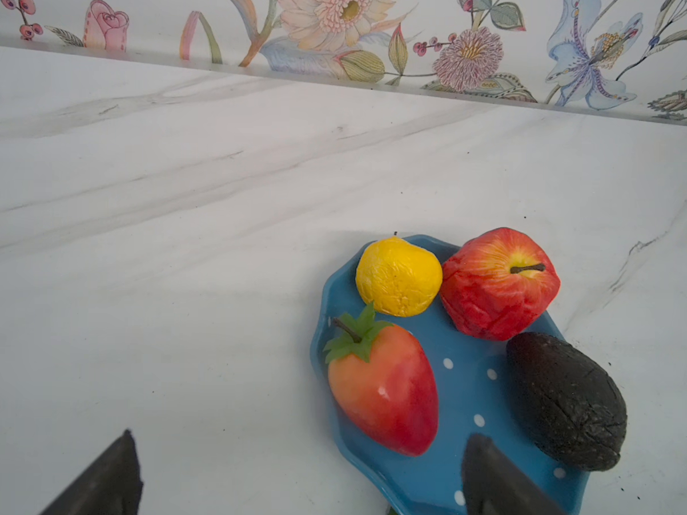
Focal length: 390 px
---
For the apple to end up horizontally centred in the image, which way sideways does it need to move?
left
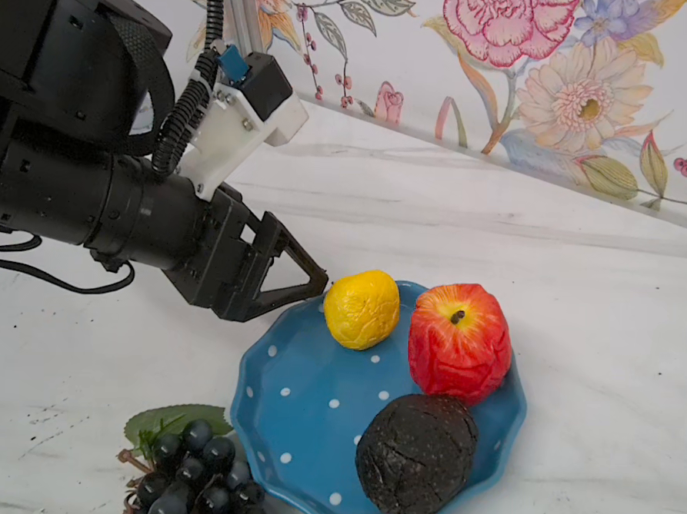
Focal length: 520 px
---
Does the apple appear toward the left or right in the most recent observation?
right
